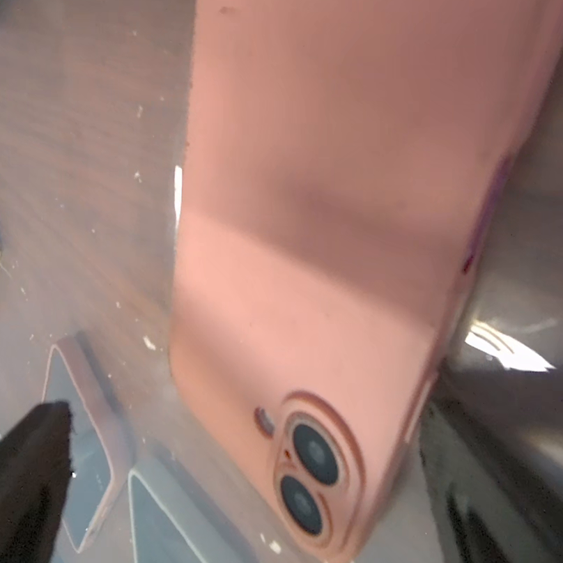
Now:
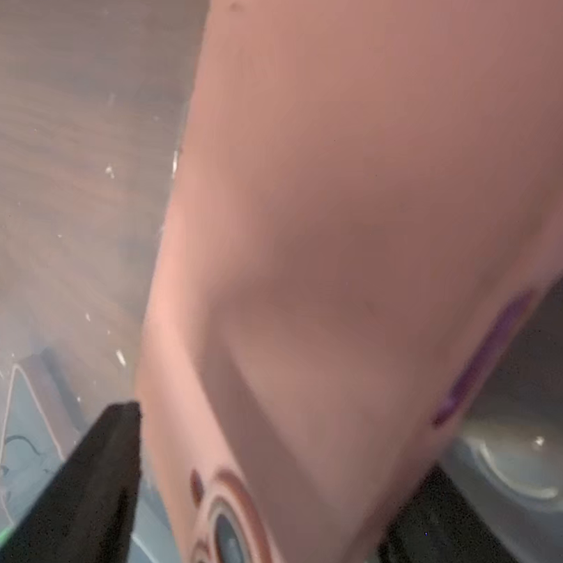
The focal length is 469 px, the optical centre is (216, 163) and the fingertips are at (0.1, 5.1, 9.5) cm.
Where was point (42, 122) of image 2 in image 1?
[75, 126]
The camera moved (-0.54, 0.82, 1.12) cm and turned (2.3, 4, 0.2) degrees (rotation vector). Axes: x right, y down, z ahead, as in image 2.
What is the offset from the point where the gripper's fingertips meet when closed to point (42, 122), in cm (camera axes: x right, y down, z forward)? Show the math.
In image 1: (75, 126)
Lens distortion: small
Without the rotation = (75, 126) rotated by (-2.3, -4, -0.2) degrees = (39, 145)
Disparity in y = 145 - 122 = 23 px
Pixels from centre = 145 - 163 = -18 px
Depth = (focal length * move down - pixels from centre * move ahead) / disparity = (469 * 0.82 - (-18) * 1.12) / 23 = (384.58 - (-20.16)) / 23 = 404.74 / 23 = 17.6 cm
Right of the camera = (x - centre x) * depth / focal length = (42 - 216) * 17.6 / 469 = -6.5 cm
Down from the camera = (y - centre y) * depth / focal length = (122 - 163) * 17.6 / 469 = -1.5 cm
Offset = (right, down, depth) - fingertips = (-6.5, -1.5, 17.6) - (0.1, 5.1, 9.5) = (-6.6, -6.6, 8.1) cm
Between the fingers? no
